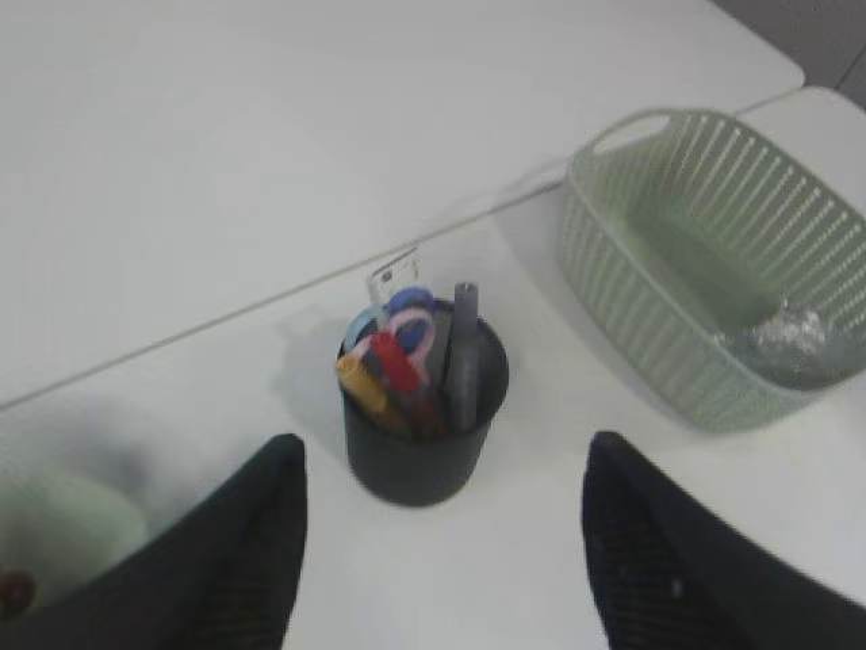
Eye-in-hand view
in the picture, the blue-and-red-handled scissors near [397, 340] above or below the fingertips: above
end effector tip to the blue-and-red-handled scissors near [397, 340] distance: 0.20 m
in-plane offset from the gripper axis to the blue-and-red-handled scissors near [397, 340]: left 0.02 m, then down 0.06 m
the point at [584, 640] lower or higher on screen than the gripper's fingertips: lower
